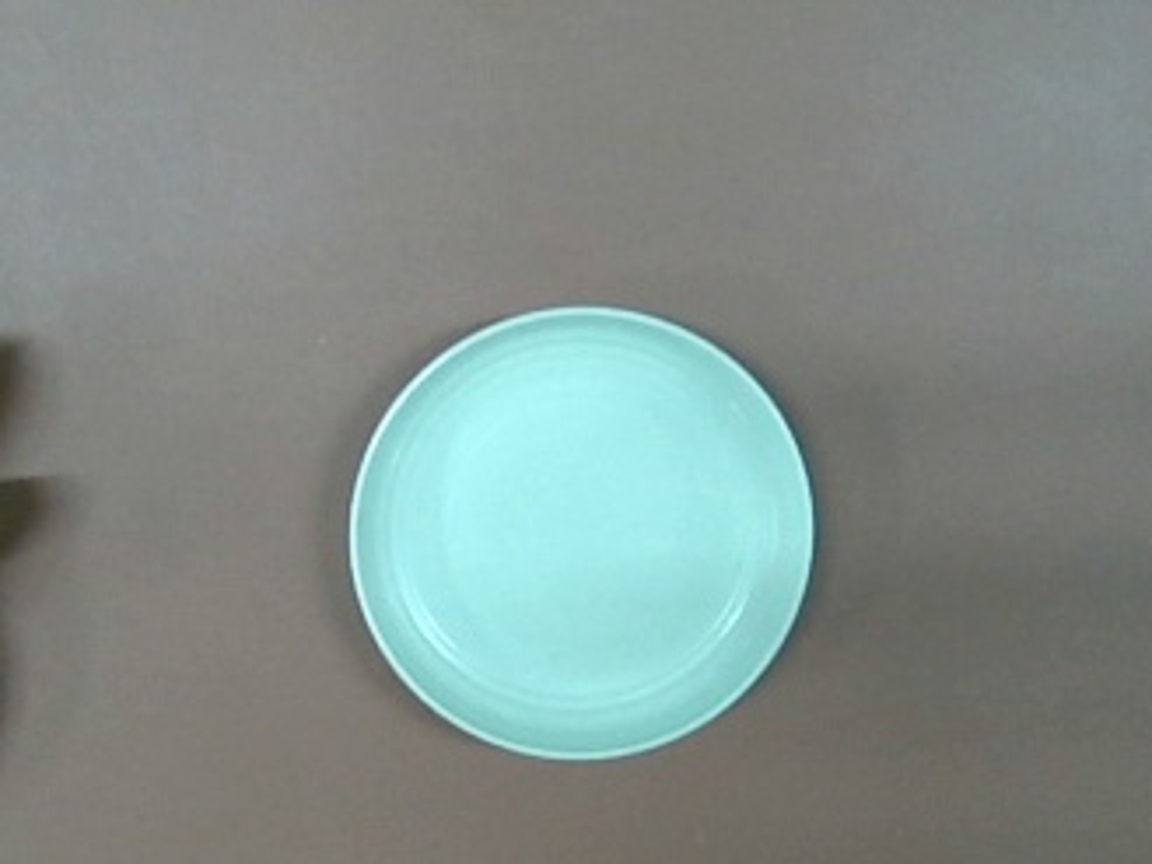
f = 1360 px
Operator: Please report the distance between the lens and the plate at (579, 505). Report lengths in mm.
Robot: Roughly 604 millimetres from the viewpoint.
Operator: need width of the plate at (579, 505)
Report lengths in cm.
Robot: About 19.9 centimetres across.
